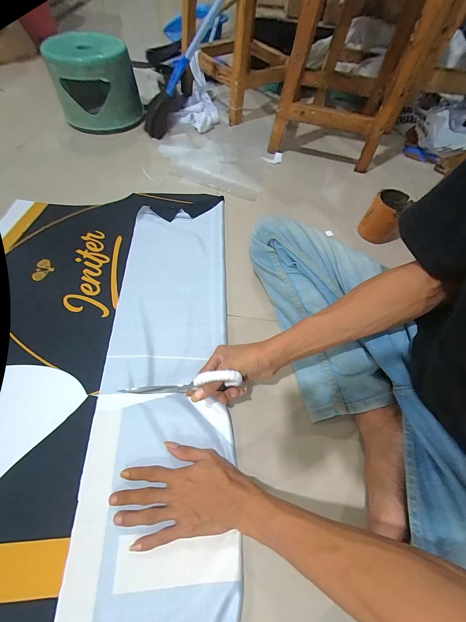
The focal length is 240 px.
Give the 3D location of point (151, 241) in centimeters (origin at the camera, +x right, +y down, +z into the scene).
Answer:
(-19.3, -16.5, 58.3)

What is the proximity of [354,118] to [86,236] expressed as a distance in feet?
2.58

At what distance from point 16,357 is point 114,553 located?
34.5 cm

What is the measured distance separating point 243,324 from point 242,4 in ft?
3.36

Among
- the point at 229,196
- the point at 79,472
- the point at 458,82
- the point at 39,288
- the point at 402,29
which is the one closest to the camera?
the point at 79,472

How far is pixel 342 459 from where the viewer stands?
1.244 ft

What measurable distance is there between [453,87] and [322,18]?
63.2cm

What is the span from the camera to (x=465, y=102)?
99.8cm

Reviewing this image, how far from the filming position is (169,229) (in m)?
0.60

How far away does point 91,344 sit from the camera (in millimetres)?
449

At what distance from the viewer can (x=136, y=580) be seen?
11.81 inches

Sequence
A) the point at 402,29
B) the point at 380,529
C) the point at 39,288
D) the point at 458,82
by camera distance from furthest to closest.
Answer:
the point at 458,82
the point at 402,29
the point at 39,288
the point at 380,529

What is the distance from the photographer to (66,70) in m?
0.74

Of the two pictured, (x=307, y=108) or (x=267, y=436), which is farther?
(x=307, y=108)

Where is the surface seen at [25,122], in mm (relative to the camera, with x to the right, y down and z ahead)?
(-690, -627, 813)

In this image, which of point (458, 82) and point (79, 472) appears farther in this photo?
point (458, 82)

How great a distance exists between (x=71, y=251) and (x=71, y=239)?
1.53 inches

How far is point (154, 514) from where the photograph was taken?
322 mm

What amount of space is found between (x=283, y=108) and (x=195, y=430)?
0.87 m

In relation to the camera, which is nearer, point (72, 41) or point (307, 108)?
point (307, 108)

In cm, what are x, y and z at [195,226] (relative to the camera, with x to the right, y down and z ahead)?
(-9.5, -21.2, 61.4)

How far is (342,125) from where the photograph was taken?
699 millimetres

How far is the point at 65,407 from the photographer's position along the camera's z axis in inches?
15.54
